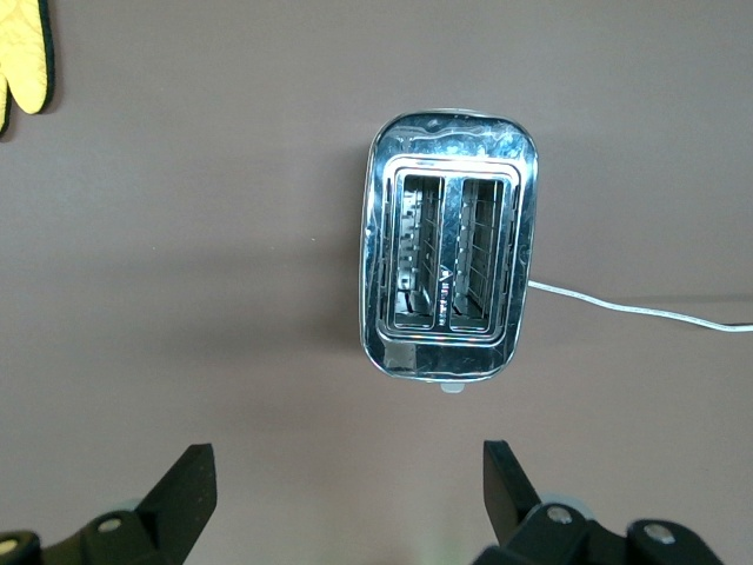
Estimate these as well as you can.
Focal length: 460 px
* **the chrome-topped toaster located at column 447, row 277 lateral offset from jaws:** 8 cm to the right.
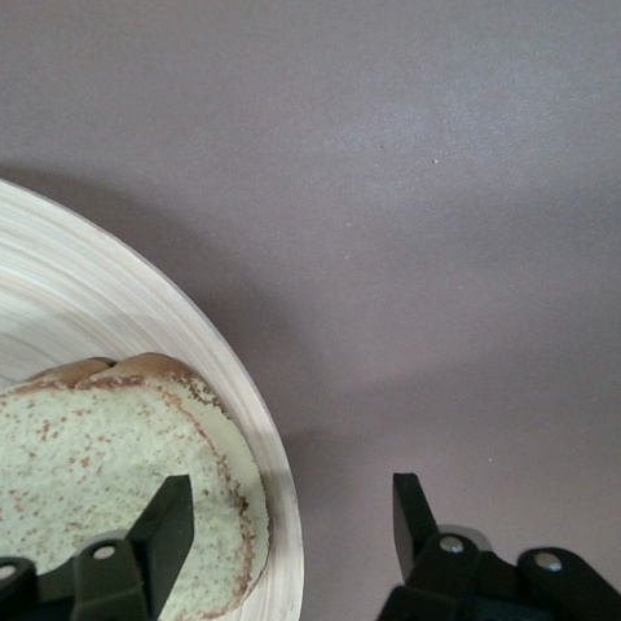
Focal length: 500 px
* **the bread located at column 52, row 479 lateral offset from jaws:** 8 cm to the left.
